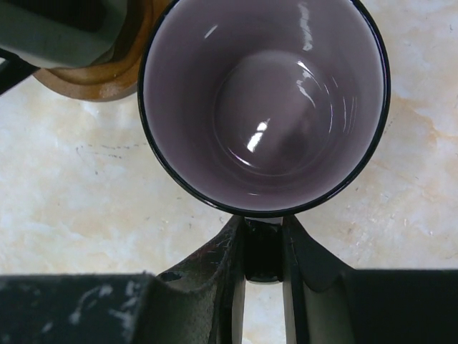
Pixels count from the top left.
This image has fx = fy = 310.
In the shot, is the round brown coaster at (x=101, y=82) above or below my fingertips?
above

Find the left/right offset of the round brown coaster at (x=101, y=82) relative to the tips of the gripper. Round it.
11cm to the left

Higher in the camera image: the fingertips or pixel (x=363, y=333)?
the fingertips

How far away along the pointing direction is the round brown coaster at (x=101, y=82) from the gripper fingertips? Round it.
9cm

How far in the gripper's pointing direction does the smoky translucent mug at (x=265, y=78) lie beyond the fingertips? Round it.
7cm

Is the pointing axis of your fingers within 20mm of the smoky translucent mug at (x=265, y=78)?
nope

